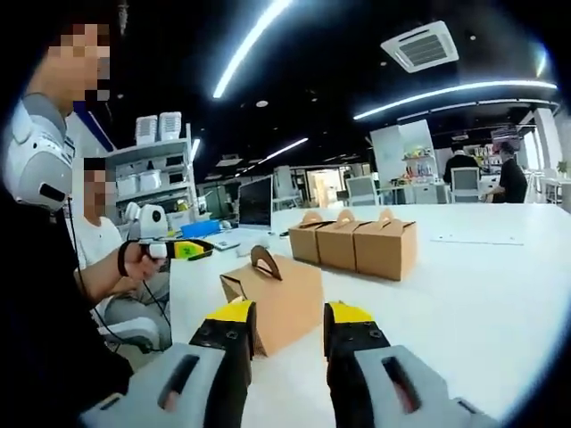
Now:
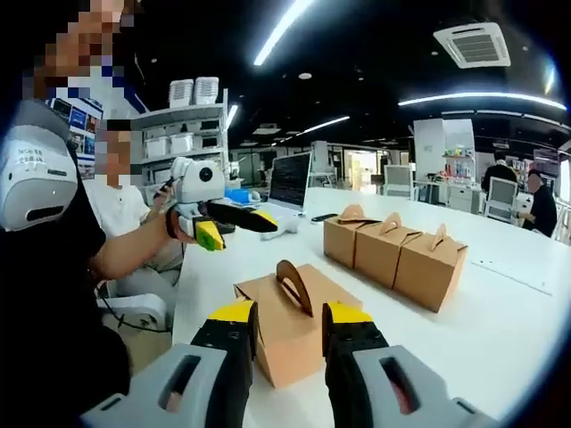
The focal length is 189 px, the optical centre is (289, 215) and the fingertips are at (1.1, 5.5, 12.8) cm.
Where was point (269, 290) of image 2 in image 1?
[249, 272]
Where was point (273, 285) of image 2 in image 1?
[251, 269]
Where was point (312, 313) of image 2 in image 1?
[281, 278]
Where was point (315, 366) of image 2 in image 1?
[301, 331]
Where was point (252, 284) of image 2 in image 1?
[234, 272]
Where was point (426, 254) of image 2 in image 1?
[375, 234]
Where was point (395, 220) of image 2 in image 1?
[348, 216]
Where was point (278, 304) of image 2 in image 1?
[257, 279]
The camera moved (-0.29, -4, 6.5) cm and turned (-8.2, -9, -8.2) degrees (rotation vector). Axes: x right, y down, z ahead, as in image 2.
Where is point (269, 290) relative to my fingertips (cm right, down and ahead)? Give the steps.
Match in image 1: (249, 272)
Lens distortion: small
With the camera's turn undone = (249, 272) rotated by (8.2, 9, 8.2) degrees = (275, 239)
Disparity in y = 239 − 290 = -51 px
Pixels from centre = 239 − 215 = 24 px
Depth = (focal length × move down − pixels from centre × move ahead) ÷ disparity = (189 × (-4) − 24 × 6.5) ÷ (-51) = (-756 − 156) ÷ (-51) = -912 ÷ (-51) = 17.9 cm
Right of the camera ≈ -2.0 cm
Down from the camera ≈ 7.5 cm
Offset = (right, down, depth) − fingertips = (-2.0, 7.5, 17.9) − (1.1, 5.5, 12.8) = (-3.1, 2.0, 5.1) cm
Between the fingers? no
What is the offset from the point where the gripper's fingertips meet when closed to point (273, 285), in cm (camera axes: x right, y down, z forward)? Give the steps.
Match in image 1: (251, 269)
Lens distortion: small
With the camera's turn undone = (251, 269) rotated by (8.2, 9, 8.2) degrees = (277, 236)
Disparity in y = 236 − 285 = -49 px
Pixels from centre = 236 − 215 = 21 px
Depth = (focal length × move down − pixels from centre × move ahead) ÷ disparity = (189 × (-4) − 21 × 6.5) ÷ (-49) = (-756 − 136.5) ÷ (-49) = -892.5 ÷ (-49) = 18.2 cm
Right of the camera ≈ -1.7 cm
Down from the camera ≈ 7.1 cm
Offset = (right, down, depth) − fingertips = (-1.7, 7.1, 18.2) − (1.1, 5.5, 12.8) = (-2.8, 1.6, 5.4) cm
Between the fingers? no
